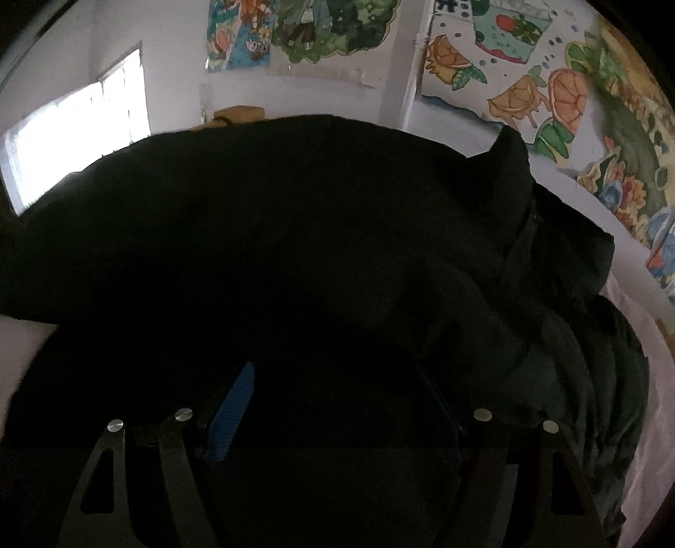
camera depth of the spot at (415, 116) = 33 cm
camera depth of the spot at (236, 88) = 43 cm
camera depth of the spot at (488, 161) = 17 cm
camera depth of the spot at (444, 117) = 31 cm
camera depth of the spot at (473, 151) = 32 cm
